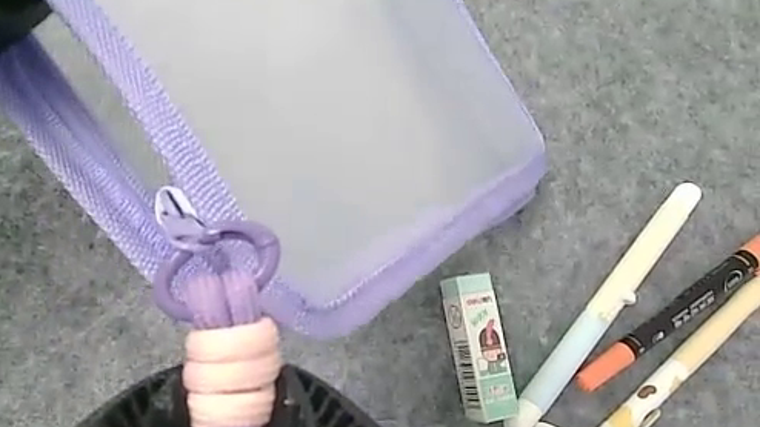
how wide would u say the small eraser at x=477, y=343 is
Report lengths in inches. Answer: Approximately 0.8 inches.
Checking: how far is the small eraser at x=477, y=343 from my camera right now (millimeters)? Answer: Approximately 283 millimeters.
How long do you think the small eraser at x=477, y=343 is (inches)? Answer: Approximately 2.4 inches.
